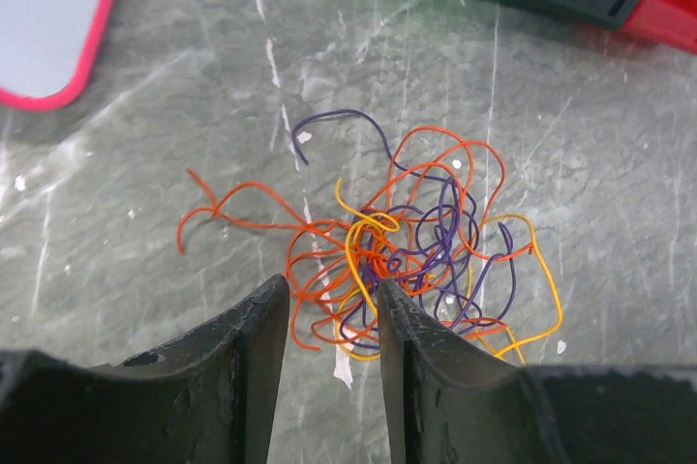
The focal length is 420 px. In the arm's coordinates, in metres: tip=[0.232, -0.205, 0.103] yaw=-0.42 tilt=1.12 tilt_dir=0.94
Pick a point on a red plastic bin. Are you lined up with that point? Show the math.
Red plastic bin: at (682, 23)
Spot straight below the gripper: (268, 293)
Gap right in the picture ≈ 0.342 m
Gap up in the picture ≈ 0.246 m
Picture right, in the arm's axes = (cos(yaw), sin(yaw)) = (cos(-0.42), sin(-0.42)) = (0.913, -0.408)
Picture up, in the arm's axes = (-sin(yaw), cos(yaw)) = (0.408, 0.913)
Move = gap right × picture right + gap up × picture up = 0.342 × (0.913, -0.408) + 0.246 × (0.408, 0.913) = (0.413, 0.085) m
New position = tip + move = (0.232, -0.205) + (0.413, 0.085) = (0.645, -0.120) m
Distance to move = √(0.413² + 0.085²) = 0.422 m
Lined up (within 0.02 m)? 0.422 ≥ 0.02, so no
